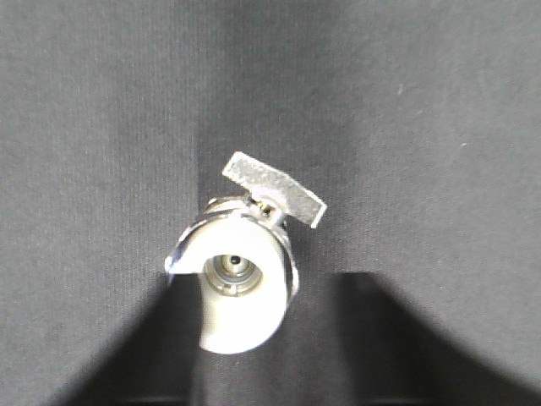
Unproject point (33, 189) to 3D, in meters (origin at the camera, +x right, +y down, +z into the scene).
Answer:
(-0.126, 0.000, 0.225)

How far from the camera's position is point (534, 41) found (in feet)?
0.74

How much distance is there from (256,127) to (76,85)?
96 millimetres

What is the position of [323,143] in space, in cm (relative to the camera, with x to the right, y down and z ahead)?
(2.8, -2.4, 22.0)

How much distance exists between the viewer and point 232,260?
0.16 meters

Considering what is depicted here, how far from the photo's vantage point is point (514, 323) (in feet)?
0.77

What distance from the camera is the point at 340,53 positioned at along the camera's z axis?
8.58 inches

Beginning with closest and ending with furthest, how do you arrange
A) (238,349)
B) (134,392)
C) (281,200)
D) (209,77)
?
(134,392) → (238,349) → (281,200) → (209,77)

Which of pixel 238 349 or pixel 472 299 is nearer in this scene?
pixel 238 349

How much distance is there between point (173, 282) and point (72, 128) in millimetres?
148

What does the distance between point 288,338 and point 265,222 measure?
0.11 meters

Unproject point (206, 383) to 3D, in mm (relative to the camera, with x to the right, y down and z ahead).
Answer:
(-33, 102, 221)

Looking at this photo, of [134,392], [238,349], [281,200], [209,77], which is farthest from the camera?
[209,77]

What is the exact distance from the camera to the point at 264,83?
21.7cm

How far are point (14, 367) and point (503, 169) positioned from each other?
293 millimetres

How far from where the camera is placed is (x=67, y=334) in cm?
23.4

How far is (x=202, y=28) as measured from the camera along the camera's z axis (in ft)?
0.71

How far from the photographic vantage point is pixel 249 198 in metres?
0.18

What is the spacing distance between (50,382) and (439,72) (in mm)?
276

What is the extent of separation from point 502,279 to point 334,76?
14.4 centimetres

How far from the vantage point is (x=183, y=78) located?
0.713 feet

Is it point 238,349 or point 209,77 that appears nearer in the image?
point 238,349

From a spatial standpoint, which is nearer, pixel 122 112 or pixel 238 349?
pixel 238 349
